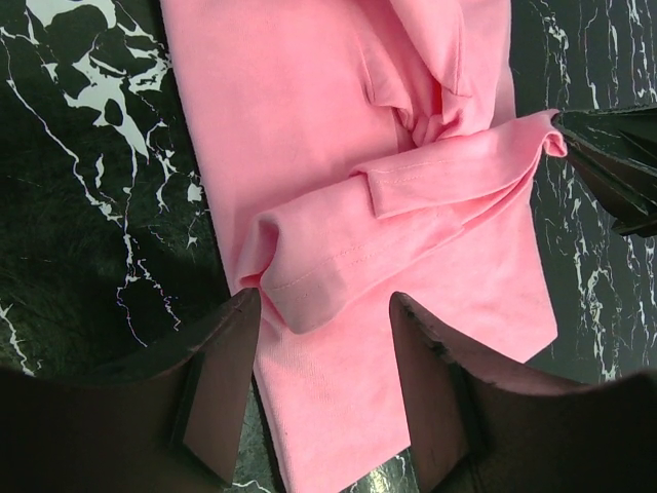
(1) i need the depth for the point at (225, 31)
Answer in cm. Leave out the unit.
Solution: 16.5
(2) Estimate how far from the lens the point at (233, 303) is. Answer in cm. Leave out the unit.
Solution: 12.8
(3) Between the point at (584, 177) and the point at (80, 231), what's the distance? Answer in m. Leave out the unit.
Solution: 0.268
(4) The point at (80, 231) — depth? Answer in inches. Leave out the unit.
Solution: 5.8
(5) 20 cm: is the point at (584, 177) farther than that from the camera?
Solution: Yes.
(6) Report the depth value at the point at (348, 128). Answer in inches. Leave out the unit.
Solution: 7.8
